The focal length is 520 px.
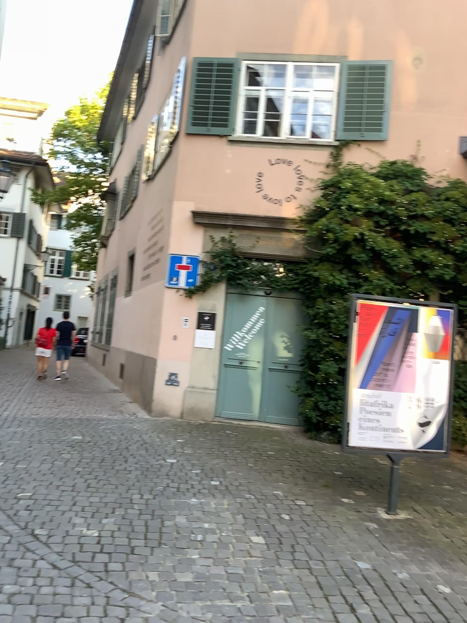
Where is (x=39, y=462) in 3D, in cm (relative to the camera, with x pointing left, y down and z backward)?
(182, 148, -488)

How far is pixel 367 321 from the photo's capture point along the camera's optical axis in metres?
4.72

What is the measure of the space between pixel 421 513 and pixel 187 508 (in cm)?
207

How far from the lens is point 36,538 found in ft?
11.1

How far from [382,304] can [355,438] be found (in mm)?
1235

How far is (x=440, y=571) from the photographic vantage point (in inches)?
138

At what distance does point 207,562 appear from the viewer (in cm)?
329

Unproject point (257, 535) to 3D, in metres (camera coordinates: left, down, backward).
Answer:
(-0.18, 1.68, -3.78)

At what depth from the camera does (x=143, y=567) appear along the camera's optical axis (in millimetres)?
3135

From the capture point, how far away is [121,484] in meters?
4.55

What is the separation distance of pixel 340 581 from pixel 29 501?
2.35m

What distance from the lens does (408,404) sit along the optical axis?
4.70m

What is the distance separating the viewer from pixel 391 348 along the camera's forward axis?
473cm

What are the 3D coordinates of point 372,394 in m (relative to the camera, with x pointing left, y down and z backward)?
(-1.26, 0.81, -4.69)

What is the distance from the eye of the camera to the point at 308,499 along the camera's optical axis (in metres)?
4.70
